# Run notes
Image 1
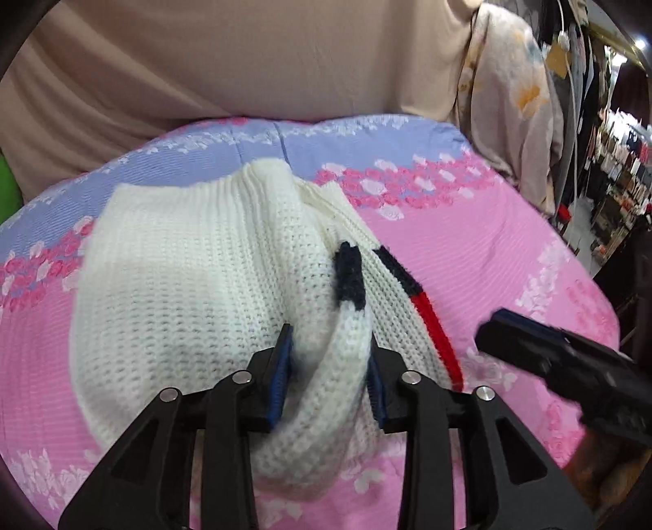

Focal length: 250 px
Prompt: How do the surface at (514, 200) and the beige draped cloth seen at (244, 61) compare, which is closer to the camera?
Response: the beige draped cloth seen at (244, 61)

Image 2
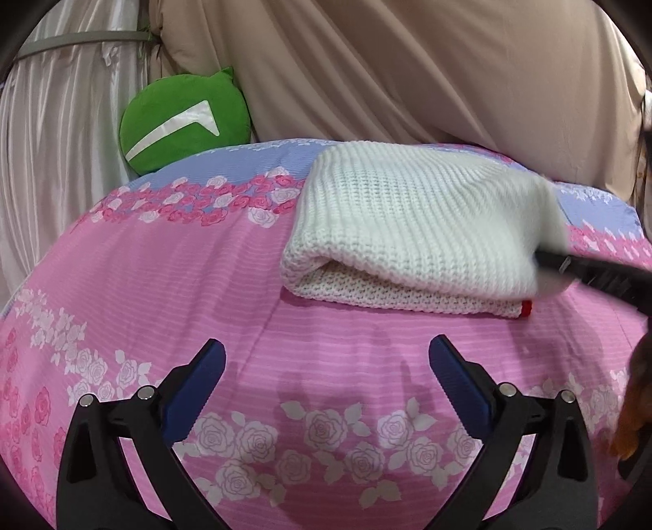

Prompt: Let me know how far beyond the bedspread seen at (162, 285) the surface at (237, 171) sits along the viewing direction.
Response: ~5.6 inches

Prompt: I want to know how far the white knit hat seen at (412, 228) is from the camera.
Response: ~6.1 inches

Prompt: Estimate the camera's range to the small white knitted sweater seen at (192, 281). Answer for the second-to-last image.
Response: ~5.0 inches

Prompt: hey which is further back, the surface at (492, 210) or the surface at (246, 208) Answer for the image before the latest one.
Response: the surface at (492, 210)

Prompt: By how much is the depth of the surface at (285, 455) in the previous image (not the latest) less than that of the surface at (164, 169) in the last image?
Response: 13.6 inches

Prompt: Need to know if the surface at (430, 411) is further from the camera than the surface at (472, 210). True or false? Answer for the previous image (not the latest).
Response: false

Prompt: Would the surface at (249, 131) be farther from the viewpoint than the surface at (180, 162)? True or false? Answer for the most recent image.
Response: true

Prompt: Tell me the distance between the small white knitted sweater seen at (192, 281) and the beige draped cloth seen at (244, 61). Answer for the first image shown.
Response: ~17.1 inches

